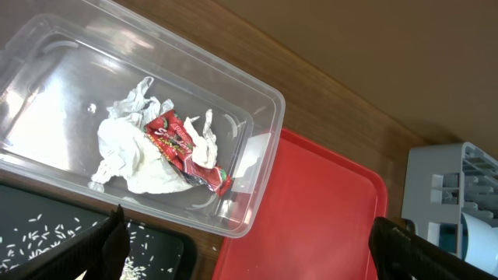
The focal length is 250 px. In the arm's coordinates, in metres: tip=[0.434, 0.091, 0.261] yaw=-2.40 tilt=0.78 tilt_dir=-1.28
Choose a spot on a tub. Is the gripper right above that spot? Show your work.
Tub: at (264, 117)
Spot straight below the gripper: (169, 207)
Offset right in the image ≈ 0.111 m
Offset up in the image ≈ 0.122 m
Image right, in the arm's axes = (cos(yaw), sin(yaw)) = (cos(-2.40), sin(-2.40)) = (-0.737, -0.675)
Image up, in the arm's axes = (-sin(yaw), cos(yaw)) = (0.675, -0.737)
Move = offset right × image right + offset up × image up = 0.111 × (-0.737, -0.675) + 0.122 × (0.675, -0.737) = (0.001, -0.165) m
Target = tip + move = (0.434, 0.091) + (0.001, -0.165) = (0.435, -0.074) m
Length of the move = √(0.001² + (-0.165)²) = 0.165 m
Lined up (within 0.02 m)? 0.165 ≥ 0.02, so no
